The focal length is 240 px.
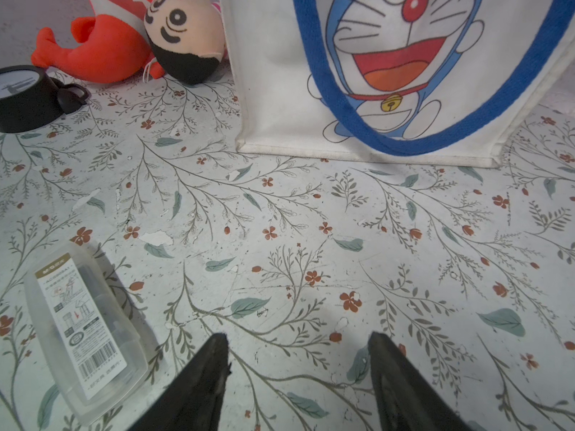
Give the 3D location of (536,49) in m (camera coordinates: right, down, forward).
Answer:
(0.196, -0.122, 0.178)

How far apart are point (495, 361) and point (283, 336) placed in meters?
0.158

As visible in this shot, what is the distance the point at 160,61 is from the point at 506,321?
0.493 m

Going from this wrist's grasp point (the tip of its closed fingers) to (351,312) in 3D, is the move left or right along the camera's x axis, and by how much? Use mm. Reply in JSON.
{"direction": "right", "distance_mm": 47}

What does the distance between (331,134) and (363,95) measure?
60mm

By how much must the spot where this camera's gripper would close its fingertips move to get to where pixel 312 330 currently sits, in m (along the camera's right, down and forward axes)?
(0.015, 0.034, 0.092)

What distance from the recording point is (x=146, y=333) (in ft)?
0.629

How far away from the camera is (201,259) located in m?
0.223

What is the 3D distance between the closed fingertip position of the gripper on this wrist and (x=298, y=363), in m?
0.095

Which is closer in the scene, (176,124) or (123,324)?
(123,324)

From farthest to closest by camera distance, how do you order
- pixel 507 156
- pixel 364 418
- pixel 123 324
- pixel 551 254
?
pixel 507 156 > pixel 551 254 > pixel 123 324 > pixel 364 418

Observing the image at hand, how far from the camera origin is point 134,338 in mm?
179

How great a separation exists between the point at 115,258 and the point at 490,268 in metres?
0.340

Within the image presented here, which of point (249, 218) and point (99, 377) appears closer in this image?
point (99, 377)

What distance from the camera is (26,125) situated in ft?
1.062

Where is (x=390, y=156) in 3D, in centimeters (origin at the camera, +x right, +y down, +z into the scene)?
(12.6, -6.7, 28.7)

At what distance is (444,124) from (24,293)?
0.417 m

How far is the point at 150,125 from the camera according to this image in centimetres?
33.4

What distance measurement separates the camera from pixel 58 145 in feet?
1.032

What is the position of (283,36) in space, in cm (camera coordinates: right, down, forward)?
(-0.3, -14.9, 21.3)

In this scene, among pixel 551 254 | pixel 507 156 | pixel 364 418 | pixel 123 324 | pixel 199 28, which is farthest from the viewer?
pixel 199 28

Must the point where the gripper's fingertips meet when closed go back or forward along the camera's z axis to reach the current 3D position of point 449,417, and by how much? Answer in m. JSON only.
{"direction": "back", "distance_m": 0.037}

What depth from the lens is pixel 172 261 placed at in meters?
0.223

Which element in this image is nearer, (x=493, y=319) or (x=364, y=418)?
(x=364, y=418)

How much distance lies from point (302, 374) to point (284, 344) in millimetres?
22

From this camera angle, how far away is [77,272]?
19.9 centimetres

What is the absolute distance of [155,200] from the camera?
0.262 metres
